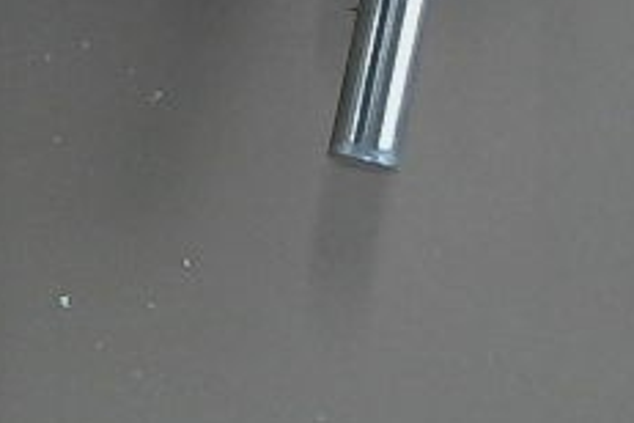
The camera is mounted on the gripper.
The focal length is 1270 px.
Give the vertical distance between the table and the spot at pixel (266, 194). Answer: About 0.0in.
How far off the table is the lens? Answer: About 14.7in.
